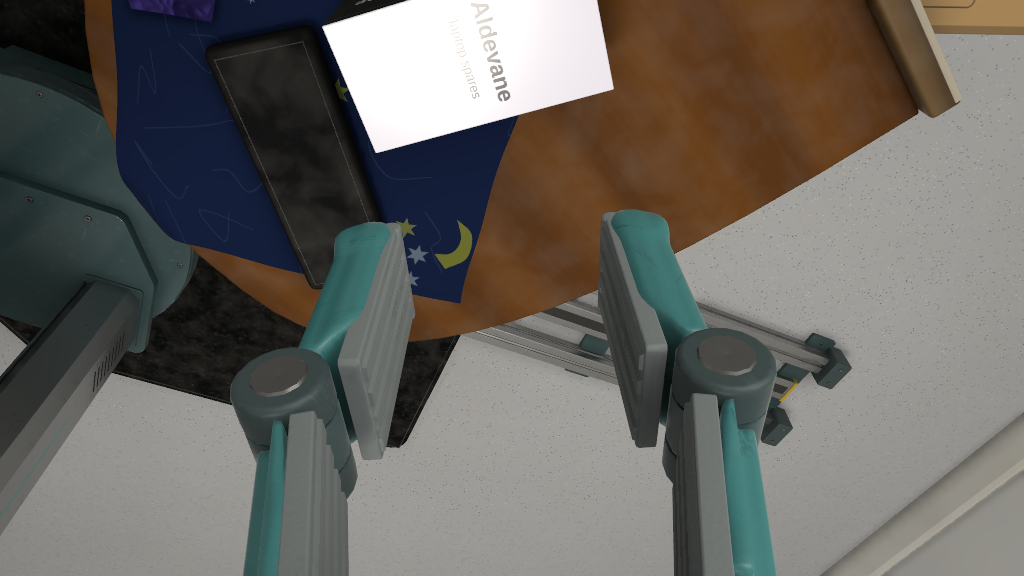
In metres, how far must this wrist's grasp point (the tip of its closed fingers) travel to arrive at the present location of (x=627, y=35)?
0.486

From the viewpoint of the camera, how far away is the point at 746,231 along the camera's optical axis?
1.284m

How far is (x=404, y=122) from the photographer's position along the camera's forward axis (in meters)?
0.511

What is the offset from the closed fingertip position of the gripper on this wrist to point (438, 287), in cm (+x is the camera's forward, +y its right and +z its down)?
(57.3, -7.6, -0.3)

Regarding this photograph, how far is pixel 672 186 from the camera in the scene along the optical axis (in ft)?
2.115

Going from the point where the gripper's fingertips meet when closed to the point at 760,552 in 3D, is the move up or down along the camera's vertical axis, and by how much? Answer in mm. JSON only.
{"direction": "down", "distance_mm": 30}

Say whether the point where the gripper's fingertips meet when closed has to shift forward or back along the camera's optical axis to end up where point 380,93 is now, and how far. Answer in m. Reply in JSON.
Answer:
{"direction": "forward", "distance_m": 0.361}

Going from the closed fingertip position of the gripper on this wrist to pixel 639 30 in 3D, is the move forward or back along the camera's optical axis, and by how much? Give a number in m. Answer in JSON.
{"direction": "forward", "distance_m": 0.423}

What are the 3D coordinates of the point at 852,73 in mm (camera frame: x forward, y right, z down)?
(583, 297, -187)

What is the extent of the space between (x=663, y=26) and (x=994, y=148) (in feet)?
3.178

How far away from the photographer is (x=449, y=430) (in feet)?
5.237

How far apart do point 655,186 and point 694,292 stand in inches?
30.22

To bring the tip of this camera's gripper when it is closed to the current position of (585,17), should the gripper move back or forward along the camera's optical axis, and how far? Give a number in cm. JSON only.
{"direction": "forward", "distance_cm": 33.1}

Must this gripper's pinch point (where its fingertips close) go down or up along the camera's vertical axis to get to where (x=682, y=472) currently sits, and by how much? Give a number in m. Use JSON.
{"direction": "down", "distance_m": 0.023}

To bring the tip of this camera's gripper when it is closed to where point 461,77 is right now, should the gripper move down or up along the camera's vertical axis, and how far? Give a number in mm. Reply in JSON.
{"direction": "up", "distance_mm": 157}

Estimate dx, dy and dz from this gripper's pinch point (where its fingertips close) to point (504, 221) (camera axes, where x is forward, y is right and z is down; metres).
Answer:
(0.528, -0.006, -0.069)

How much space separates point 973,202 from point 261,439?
147.7 centimetres

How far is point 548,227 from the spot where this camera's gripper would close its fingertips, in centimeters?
53.8

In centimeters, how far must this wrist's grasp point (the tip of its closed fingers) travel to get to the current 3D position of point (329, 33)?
40.3

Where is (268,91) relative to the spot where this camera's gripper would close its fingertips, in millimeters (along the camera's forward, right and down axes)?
(427, -203, -168)
